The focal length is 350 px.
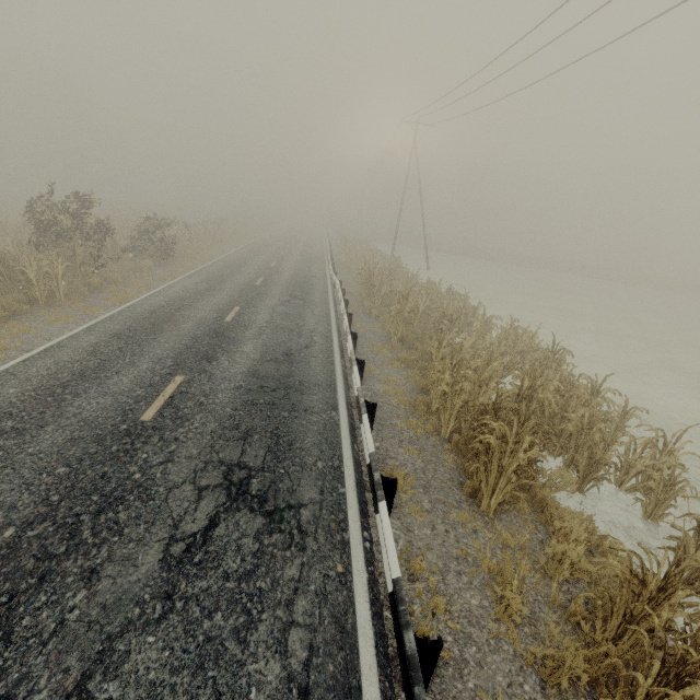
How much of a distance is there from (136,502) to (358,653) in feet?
10.8

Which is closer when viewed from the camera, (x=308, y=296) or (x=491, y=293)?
(x=308, y=296)

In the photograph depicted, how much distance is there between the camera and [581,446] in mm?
7164

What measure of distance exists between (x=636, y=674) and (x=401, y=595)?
6.32 feet

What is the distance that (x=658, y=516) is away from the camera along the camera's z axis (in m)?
6.16

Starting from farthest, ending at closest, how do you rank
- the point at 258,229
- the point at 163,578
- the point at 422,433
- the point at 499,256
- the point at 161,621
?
1. the point at 499,256
2. the point at 258,229
3. the point at 422,433
4. the point at 163,578
5. the point at 161,621

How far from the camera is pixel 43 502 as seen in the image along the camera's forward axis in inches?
175

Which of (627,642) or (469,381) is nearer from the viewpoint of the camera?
(627,642)

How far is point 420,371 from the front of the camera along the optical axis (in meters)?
10.4

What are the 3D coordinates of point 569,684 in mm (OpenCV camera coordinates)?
(2263, 3448, 3611)

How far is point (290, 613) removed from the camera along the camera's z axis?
3.69 metres

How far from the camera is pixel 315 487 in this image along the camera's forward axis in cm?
541

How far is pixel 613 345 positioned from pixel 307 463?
20229 mm

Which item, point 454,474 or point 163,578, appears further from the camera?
point 454,474

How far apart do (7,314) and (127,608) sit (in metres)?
10.6

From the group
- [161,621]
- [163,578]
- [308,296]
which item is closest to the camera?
[161,621]

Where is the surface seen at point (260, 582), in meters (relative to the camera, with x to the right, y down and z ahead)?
(-1.00, 2.61, 3.93)

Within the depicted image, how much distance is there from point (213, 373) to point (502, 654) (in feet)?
23.2
